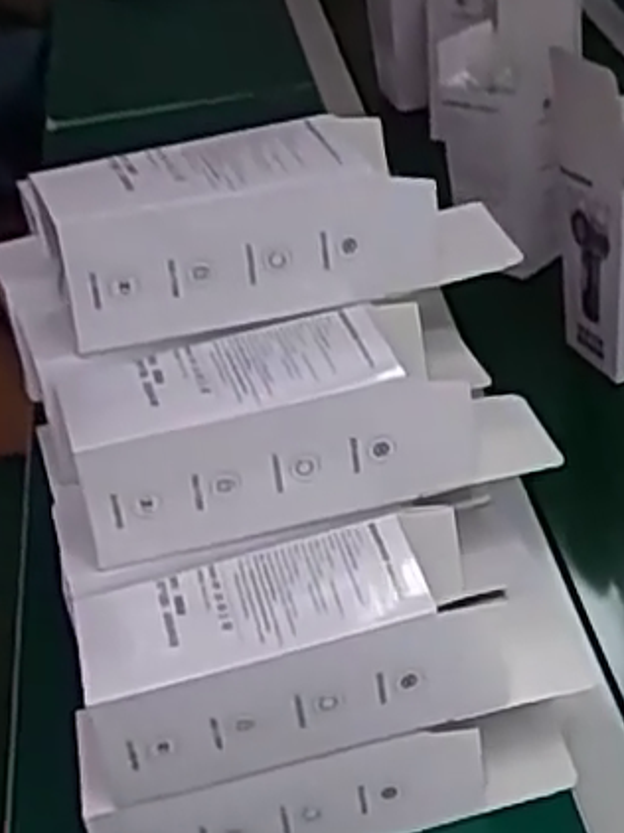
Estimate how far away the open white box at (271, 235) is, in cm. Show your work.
Endpoints: (66, 298), (491, 215)
True span: about 22.9 cm
Span in the image = sqrt((491 - 66)^2 + (298 - 215)^2) = 433 px
Focal length: about 1210 px
Distance = focal length * true span / span in the image = 1210 * 22.9 / 433 = 64.0 cm
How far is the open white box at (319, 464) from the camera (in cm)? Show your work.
Endpoints: (87, 516), (534, 412)
True span: about 23.7 cm
Span in the image = sqrt((534 - 87)^2 + (516 - 412)^2) = 459 px
Distance = focal length * true span / span in the image = 1210 * 23.7 / 459 = 62.5 cm
